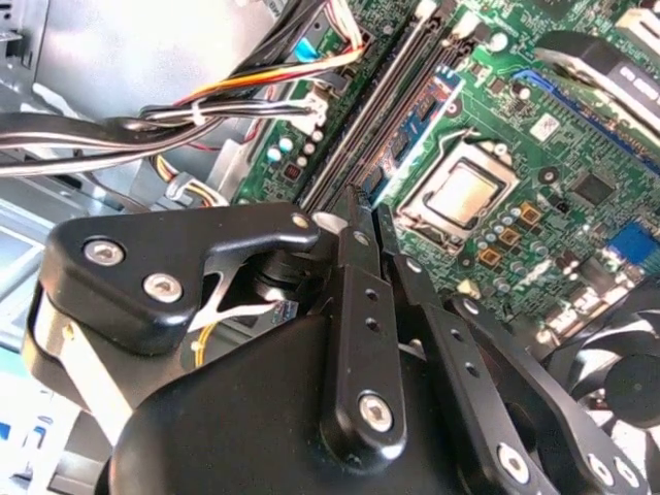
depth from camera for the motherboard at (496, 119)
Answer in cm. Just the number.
23

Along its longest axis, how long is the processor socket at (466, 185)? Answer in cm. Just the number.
7

